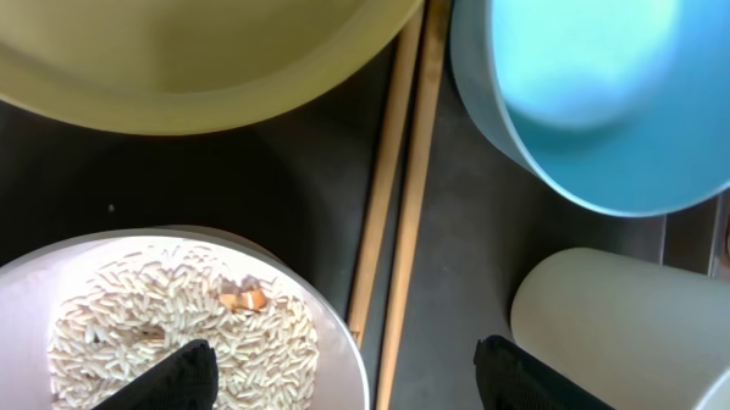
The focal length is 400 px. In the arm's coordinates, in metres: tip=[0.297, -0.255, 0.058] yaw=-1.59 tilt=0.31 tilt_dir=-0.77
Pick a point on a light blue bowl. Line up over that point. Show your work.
Light blue bowl: pixel (639, 169)
Going straight down, the gripper lands at: (305, 269)
Error right in the picture ≈ 0.114 m
Error up in the picture ≈ 0.041 m
Picture right, in the arm's axes = (cos(yaw), sin(yaw)) = (cos(-1.59), sin(-1.59)) = (-0.019, -1.000)
Picture up, in the arm's axes = (-sin(yaw), cos(yaw)) = (1.000, -0.019)
Move = error right * picture right + error up * picture up = 0.114 * (-0.019, -1.000) + 0.041 * (1.000, -0.019) = (0.039, -0.115) m
Goal = tip + move = (0.297, -0.255) + (0.039, -0.115) = (0.336, -0.370) m
Length of the move = sqrt(0.039^2 + (-0.115)^2) = 0.121 m
Lined up before the move (within 0.02 m)? 0.121 >= 0.02, so no
